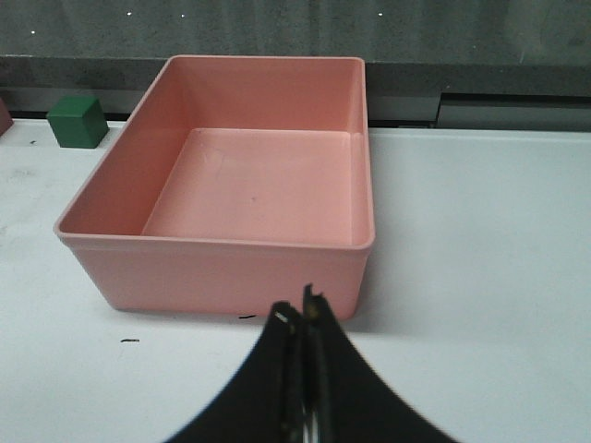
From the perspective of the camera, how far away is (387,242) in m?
0.469

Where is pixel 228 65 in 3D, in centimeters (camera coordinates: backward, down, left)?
(-57.0, -18.1, 8.0)

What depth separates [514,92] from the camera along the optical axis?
57.1cm

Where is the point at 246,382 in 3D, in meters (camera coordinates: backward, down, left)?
(-0.077, 0.029, 0.008)

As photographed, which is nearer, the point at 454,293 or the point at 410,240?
the point at 454,293

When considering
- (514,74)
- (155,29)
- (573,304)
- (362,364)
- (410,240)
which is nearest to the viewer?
(362,364)

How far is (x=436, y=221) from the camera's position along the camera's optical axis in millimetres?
490

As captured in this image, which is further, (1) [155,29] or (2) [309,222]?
(1) [155,29]

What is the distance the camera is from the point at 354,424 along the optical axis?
0.065 metres

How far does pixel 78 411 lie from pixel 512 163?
1.726 feet

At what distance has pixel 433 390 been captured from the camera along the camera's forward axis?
351 millimetres

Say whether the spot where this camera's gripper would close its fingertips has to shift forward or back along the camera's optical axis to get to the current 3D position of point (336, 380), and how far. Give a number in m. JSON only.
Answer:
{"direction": "back", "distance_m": 0.040}

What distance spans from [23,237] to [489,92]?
56.8 cm

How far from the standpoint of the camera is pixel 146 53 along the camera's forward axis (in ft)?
1.961

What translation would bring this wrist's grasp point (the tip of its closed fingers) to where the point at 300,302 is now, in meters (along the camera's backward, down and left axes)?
(-0.260, 0.044, -0.004)

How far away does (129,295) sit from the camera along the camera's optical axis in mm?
392

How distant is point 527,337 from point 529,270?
7.7 cm

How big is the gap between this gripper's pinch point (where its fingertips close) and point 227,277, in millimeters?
252

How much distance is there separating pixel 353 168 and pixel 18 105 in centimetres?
49.4

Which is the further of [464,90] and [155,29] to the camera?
[155,29]

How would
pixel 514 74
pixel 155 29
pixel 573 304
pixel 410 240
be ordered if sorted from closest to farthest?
pixel 573 304 < pixel 410 240 < pixel 514 74 < pixel 155 29

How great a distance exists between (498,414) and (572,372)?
7.6 cm

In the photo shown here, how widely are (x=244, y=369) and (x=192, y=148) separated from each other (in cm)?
54.1

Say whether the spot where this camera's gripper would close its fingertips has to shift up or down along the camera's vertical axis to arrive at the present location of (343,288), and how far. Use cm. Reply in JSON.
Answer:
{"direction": "down", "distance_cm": 3.0}

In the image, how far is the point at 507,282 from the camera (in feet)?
1.400

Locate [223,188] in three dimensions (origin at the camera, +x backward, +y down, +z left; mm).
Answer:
(-533, -26, 80)

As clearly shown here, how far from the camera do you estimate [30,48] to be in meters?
0.617
